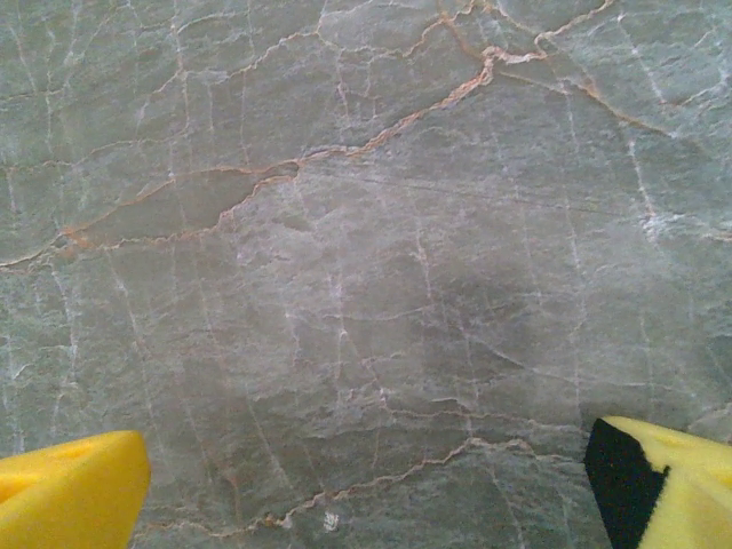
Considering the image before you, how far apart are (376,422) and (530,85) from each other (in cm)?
8.7

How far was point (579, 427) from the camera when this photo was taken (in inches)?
3.79

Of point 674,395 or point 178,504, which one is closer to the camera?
point 674,395

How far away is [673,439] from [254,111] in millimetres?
119

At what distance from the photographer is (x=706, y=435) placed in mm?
91

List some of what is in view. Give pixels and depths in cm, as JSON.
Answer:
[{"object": "grey marble table", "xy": [366, 229], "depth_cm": 11.1}]

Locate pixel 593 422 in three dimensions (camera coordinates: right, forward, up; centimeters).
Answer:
(5.0, 9.6, -3.2)

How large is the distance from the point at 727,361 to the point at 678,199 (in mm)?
35

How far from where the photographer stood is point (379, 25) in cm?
11.6

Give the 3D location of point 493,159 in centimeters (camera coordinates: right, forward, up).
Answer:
(3.1, 10.6, 2.7)

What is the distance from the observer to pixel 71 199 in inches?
5.17

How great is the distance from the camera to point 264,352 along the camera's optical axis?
4.46 inches

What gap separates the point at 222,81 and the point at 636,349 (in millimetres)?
123

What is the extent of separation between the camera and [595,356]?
9.7cm

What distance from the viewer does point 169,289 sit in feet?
0.397

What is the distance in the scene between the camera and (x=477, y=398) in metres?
0.101
